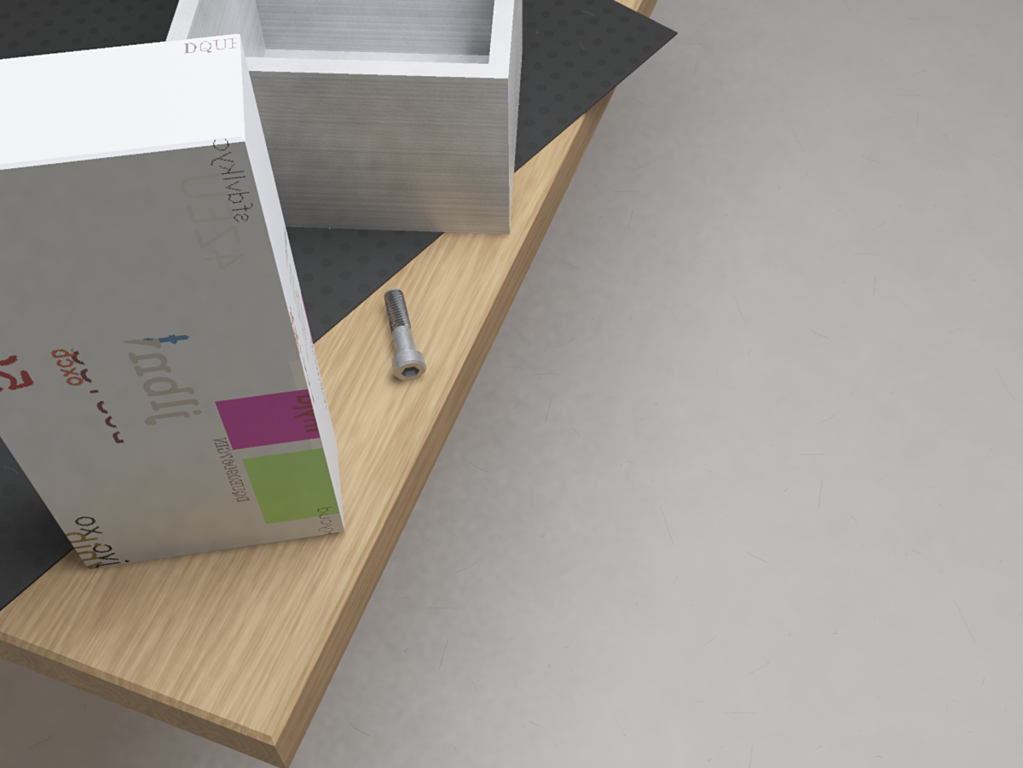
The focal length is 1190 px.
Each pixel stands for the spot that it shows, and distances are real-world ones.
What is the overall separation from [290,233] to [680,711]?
662 mm

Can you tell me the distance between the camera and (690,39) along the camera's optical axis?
1.510m

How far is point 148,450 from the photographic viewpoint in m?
0.352

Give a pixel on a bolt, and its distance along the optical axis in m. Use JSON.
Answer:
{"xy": [403, 339], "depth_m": 0.449}

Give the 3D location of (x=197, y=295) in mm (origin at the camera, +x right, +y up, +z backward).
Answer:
(-80, 22, -300)

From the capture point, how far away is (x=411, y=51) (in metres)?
0.552

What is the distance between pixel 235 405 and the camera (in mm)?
341

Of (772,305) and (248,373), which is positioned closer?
(248,373)

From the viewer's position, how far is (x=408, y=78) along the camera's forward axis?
0.427 metres

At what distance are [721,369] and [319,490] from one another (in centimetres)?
87.4

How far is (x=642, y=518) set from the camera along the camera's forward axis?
3.658 ft

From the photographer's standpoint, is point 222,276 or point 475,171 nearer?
point 222,276

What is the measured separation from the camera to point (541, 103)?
537mm

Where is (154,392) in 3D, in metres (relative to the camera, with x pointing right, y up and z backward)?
(-0.099, -0.002, -0.330)

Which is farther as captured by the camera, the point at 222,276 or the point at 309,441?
the point at 309,441

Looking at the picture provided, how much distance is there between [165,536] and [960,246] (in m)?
1.117

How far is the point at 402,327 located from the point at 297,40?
0.584 ft

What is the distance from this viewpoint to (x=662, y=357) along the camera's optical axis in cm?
122.3
